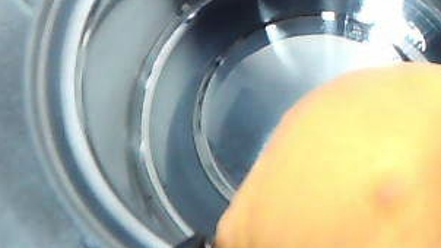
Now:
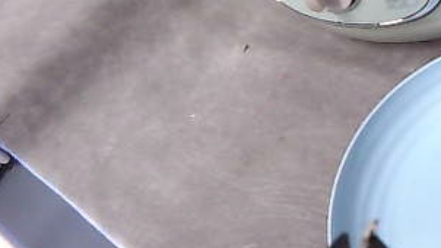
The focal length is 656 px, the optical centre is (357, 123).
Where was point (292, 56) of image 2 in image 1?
out of view
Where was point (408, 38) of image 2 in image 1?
out of view
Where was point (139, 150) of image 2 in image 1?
out of view
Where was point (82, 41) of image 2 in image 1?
out of view
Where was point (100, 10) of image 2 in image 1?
out of view
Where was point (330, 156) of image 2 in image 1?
out of view
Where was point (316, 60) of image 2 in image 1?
out of view
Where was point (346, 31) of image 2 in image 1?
out of view
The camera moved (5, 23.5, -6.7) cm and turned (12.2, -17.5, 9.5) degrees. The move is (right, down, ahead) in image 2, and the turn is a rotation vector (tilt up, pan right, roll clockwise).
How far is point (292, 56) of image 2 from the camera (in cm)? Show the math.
Match in image 1: out of view, so can't triangulate
Depth: about 44.5 cm
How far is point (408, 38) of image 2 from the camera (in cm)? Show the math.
Match in image 1: out of view, so can't triangulate
Depth: about 39.4 cm
